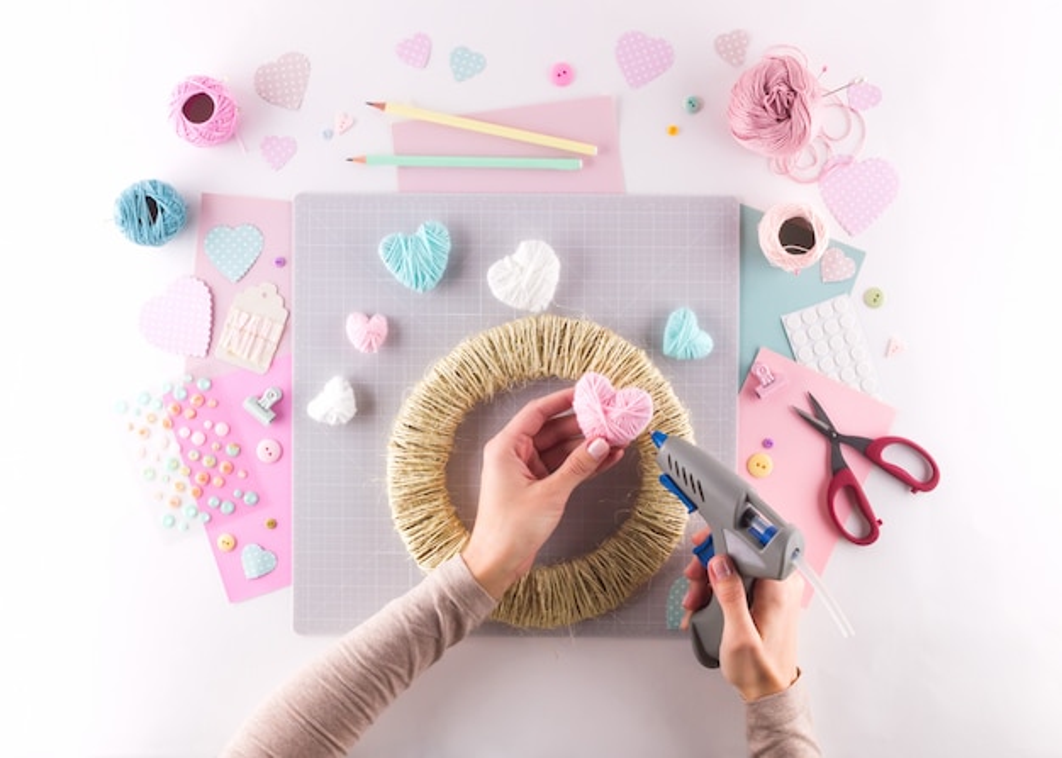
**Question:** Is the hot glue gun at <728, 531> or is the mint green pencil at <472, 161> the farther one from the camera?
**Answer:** The mint green pencil.

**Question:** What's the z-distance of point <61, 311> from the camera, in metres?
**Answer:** Approx. 0.884 metres.

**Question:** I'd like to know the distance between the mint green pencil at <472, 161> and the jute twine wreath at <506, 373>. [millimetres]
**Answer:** Approx. 166 millimetres.

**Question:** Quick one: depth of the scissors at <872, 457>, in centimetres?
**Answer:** Approx. 86.6 centimetres.

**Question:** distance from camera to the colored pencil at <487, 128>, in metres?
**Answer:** Approx. 0.862 metres.

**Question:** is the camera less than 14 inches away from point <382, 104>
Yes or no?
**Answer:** No.

